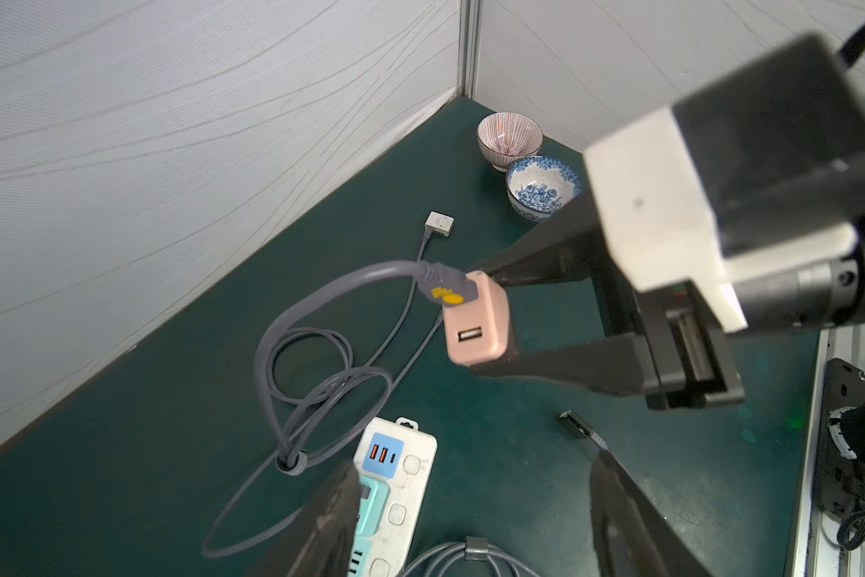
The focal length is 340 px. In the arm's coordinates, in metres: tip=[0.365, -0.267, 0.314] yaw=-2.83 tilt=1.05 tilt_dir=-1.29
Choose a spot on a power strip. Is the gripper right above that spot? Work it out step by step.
Power strip: at (393, 456)
Going straight down, the gripper lands at: (448, 513)
Error right in the image ≈ -0.057 m
Error up in the image ≈ 0.047 m
Image right, in the arm's axes = (cos(yaw), sin(yaw)) = (cos(-2.83), sin(-2.83)) = (-0.952, -0.307)
Image up, in the arm's axes = (-sin(yaw), cos(yaw)) = (0.307, -0.952)
Move = error right × image right + error up × image up = -0.057 × (-0.952, -0.307) + 0.047 × (0.307, -0.952) = (0.069, -0.027) m
Target = tip + move = (0.365, -0.267) + (0.069, -0.027) = (0.434, -0.294) m
Distance to move = √(0.069² + (-0.027)²) = 0.074 m
Lined up (within 0.02 m)? 0.074 ≥ 0.02, so no
